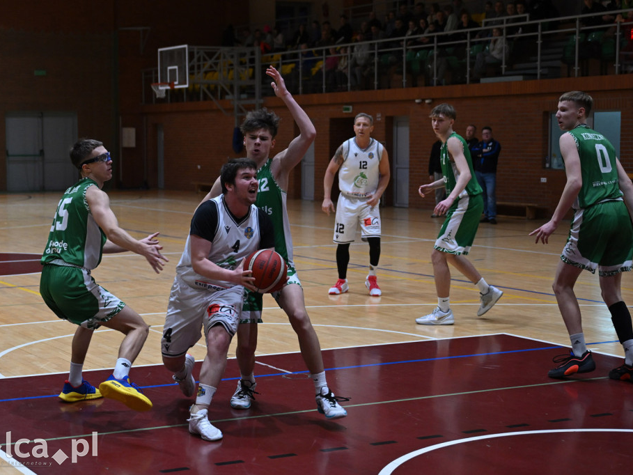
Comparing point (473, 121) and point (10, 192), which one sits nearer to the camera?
point (473, 121)

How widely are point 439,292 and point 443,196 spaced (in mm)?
11819

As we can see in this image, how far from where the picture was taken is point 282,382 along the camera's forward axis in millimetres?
5479

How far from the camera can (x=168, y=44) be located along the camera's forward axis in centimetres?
3071

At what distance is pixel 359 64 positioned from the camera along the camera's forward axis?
72.1 ft

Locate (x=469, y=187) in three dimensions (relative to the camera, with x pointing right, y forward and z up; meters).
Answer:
(1.37, 7.68, 0.45)

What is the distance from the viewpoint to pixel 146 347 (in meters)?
6.46

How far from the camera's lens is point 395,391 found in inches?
207

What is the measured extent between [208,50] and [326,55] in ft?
13.1

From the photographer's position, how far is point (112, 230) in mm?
4659

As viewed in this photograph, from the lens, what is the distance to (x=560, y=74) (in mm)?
17637

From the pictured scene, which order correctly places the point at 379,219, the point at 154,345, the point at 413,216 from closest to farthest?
1. the point at 154,345
2. the point at 379,219
3. the point at 413,216

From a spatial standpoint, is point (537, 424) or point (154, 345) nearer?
point (537, 424)

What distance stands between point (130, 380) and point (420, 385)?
1.81 m

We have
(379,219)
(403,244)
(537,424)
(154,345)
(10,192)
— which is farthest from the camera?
(10,192)

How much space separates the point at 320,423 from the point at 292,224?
12.3m

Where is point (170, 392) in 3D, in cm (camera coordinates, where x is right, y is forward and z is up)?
(-89, 521, -94)

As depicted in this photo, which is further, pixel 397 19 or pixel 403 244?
pixel 397 19

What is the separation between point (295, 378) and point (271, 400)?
1.74 ft

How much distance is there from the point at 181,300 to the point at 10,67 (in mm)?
25936

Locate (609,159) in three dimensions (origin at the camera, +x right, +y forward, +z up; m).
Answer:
(1.93, 5.65, 0.51)

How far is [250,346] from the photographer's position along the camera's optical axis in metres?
4.93

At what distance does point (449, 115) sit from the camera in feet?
24.6
